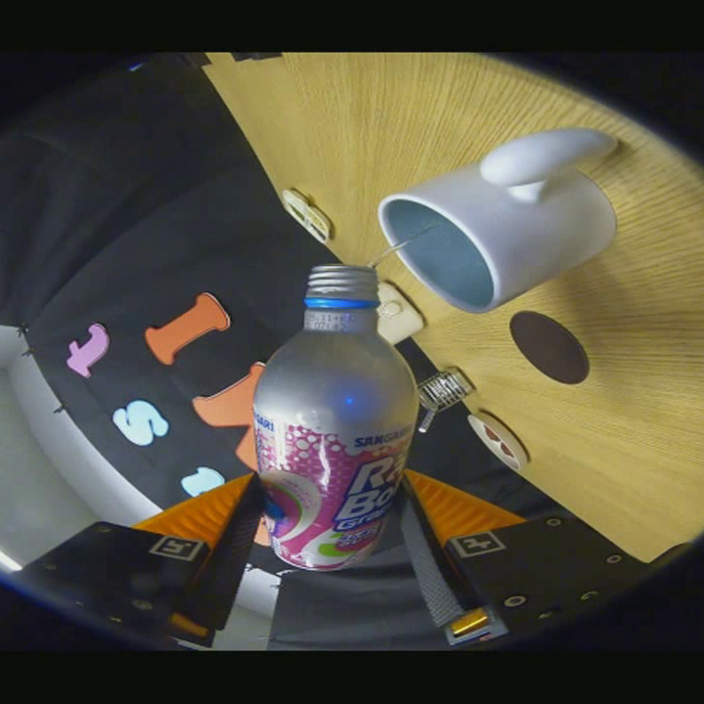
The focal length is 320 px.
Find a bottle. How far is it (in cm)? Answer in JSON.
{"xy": [333, 394], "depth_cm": 9.6}
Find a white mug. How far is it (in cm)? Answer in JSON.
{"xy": [511, 221], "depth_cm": 6.5}
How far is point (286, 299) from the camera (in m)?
0.86
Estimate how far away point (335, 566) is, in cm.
12.3
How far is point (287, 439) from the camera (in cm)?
10.1
